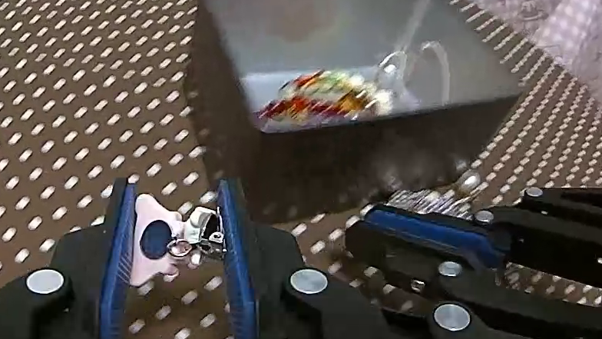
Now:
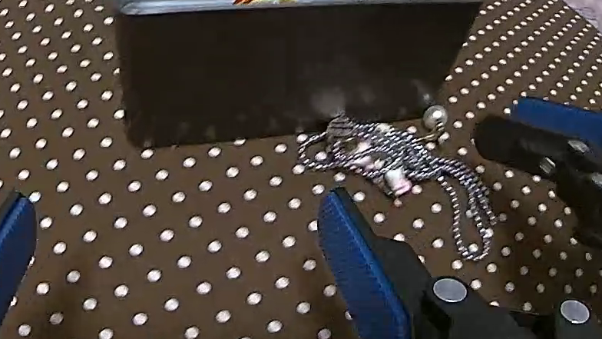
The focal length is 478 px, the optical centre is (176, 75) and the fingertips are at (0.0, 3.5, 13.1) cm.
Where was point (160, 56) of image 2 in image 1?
[275, 159]
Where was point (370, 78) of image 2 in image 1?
[421, 154]
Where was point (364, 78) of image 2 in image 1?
[416, 155]
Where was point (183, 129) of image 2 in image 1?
[270, 210]
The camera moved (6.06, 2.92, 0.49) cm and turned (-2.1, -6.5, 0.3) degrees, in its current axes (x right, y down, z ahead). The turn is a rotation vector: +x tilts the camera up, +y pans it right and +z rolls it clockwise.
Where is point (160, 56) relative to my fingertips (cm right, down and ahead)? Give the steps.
Match in image 1: (275, 159)
Lens distortion: small
With the camera's turn undone = (275, 159) rotated by (2.1, 6.5, -0.3) degrees = (333, 143)
Disparity in x = 333 - 160 = 173 px
Pixels from centre = 333 - 176 = 157 px
Depth = (focal length * move right - pixels from centre * move ahead) / disparity = (478 * 6.06 - 157 * 0.49) / 173 = (2896.68 - 76.93) / 173 = 2819.75 / 173 = 16.3 cm
Right of the camera = (x - centre x) * depth / focal length = (160 - 176) * 16.3 / 478 = -0.5 cm
Down from the camera = (y - centre y) * depth / focal length = (56 - 75) * 16.3 / 478 = -0.6 cm
From the fingertips = (right, down, depth) - fingertips = (-0.5, -0.6, 16.3) - (0.0, 3.5, 13.1) = (-0.5, -4.1, 3.2) cm
Between the fingers? no
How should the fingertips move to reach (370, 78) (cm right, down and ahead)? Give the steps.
Match in image 1: (421, 154)
Lens distortion: too large to triangulate
Depth ~ 17.6 cm
Right of the camera ~ 7.6 cm
Down from the camera ~ 0.1 cm
From the fingertips = (right, down, depth) - fingertips = (7.6, 0.1, 17.6) - (0.0, 3.5, 13.1) = (7.6, -3.4, 4.5) cm
Between the fingers? no
